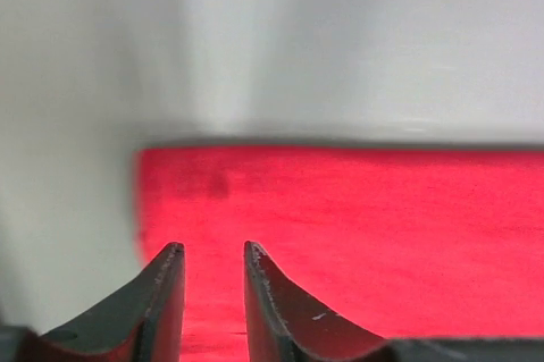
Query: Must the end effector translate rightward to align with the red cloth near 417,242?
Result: Yes
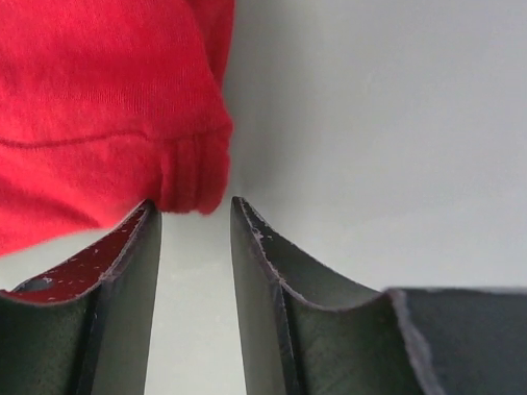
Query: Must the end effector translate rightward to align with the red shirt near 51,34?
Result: No
